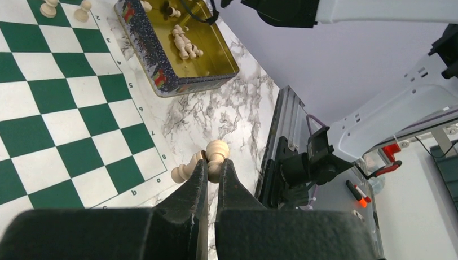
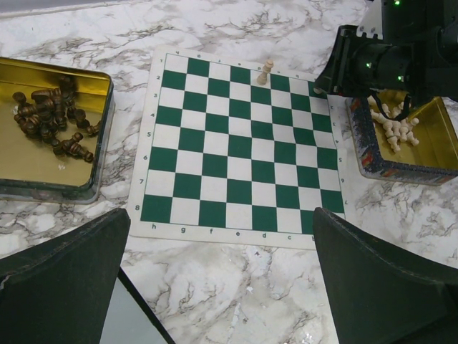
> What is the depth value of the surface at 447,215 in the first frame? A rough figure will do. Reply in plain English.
The surface at 447,215 in the first frame lies at roughly 200 cm from the camera.
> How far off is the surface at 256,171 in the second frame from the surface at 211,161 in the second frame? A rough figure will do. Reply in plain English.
Measured point to point, the surface at 211,161 in the second frame and the surface at 256,171 in the second frame are 7 cm apart.
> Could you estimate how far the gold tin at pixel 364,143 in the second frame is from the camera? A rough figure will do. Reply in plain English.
The scene depth at the gold tin at pixel 364,143 in the second frame is 51 cm.
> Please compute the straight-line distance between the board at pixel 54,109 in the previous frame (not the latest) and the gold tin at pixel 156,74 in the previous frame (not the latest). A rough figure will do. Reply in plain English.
Going straight from the board at pixel 54,109 in the previous frame (not the latest) to the gold tin at pixel 156,74 in the previous frame (not the latest) covers 14 cm.
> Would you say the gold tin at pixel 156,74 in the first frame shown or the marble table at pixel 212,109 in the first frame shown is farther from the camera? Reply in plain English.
Given the gold tin at pixel 156,74 in the first frame shown and the marble table at pixel 212,109 in the first frame shown, the farther one from the lens is the marble table.
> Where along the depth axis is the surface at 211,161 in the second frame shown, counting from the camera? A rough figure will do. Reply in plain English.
From where the picture was taken, the surface at 211,161 in the second frame shown is about 46 cm away.
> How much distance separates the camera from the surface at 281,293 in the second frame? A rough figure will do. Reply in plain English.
From the look of it, the surface at 281,293 in the second frame is 40 cm from the camera.
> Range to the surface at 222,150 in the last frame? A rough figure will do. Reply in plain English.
Seen from the camera, the surface at 222,150 in the last frame lies at a depth of 47 cm.
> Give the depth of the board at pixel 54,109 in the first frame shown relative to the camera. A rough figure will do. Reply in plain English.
From the lens, the board at pixel 54,109 in the first frame shown is about 26 cm away.
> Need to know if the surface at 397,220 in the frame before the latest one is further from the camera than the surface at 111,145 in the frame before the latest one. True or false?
true
